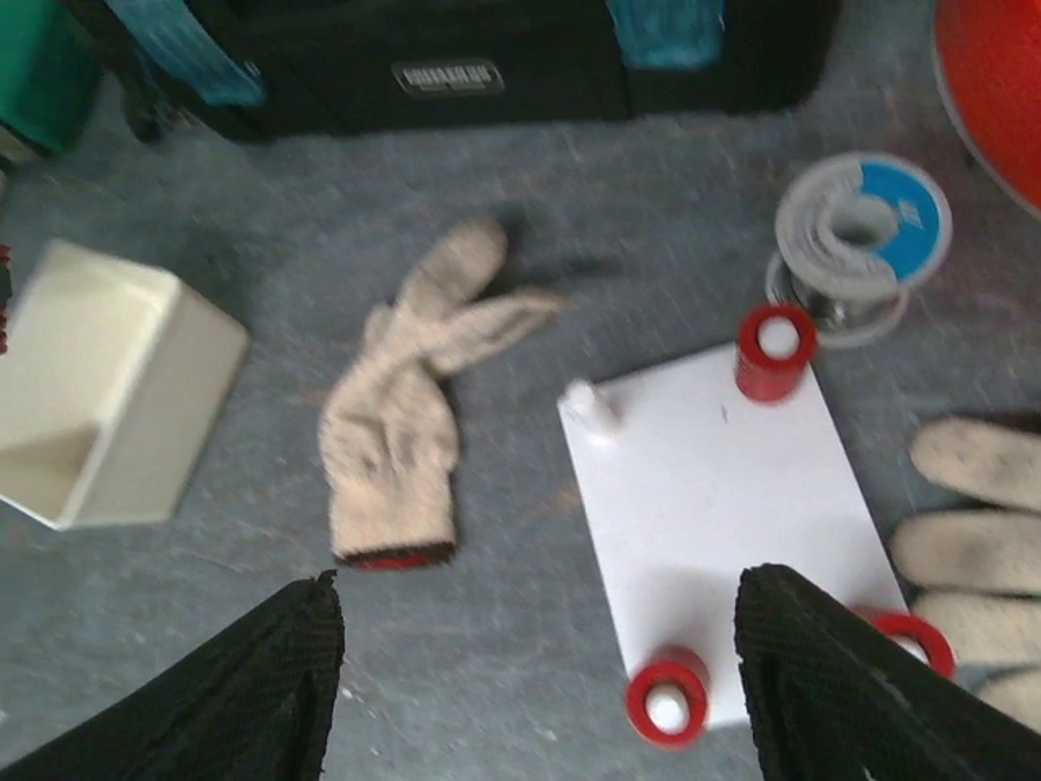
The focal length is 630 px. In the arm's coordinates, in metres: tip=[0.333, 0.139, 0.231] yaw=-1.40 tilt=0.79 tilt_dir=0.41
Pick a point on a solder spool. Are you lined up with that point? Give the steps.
Solder spool: pixel (862, 226)
Going straight down, the gripper lands at: (636, 588)
Error right in the image ~ 0.105 m
Error up in the image ~ 0.142 m
Image right, in the arm's axes = (cos(yaw), sin(yaw)) = (cos(-1.40), sin(-1.40)) = (0.170, -0.985)
Image up, in the arm's axes = (-sin(yaw), cos(yaw)) = (0.985, 0.170)
Move = error right * image right + error up * image up = 0.105 * (0.170, -0.985) + 0.142 * (0.985, 0.170) = (0.158, -0.079) m
Goal = tip + move = (0.333, 0.139) + (0.158, -0.079) = (0.491, 0.060) m
Distance to move = sqrt(0.158**2 + (-0.079)**2) = 0.177 m
Lined up (within 0.02 m)? 0.177 >= 0.02, so no
